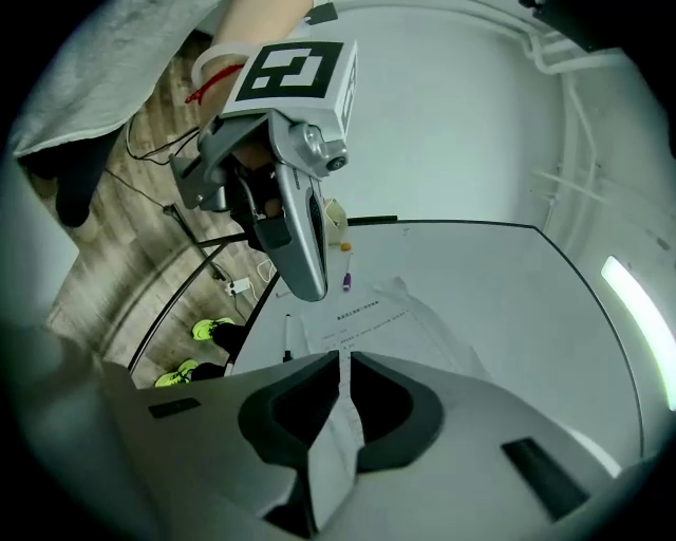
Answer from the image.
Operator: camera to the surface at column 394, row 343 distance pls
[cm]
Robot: Roughly 22 cm.
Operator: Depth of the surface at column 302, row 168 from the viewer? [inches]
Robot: Roughly 4 in.
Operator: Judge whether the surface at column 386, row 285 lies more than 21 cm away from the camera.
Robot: Yes.
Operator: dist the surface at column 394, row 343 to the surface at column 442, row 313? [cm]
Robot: Roughly 10 cm.
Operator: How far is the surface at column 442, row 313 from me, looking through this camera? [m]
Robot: Roughly 0.24 m.
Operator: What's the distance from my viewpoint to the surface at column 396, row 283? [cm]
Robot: Roughly 31 cm.
